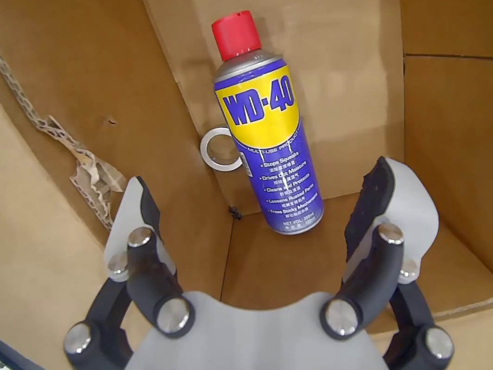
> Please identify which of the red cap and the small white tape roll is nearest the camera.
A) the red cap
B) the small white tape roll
A)
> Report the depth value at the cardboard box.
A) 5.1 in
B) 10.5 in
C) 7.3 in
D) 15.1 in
A)
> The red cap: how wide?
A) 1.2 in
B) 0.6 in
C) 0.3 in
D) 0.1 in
A)
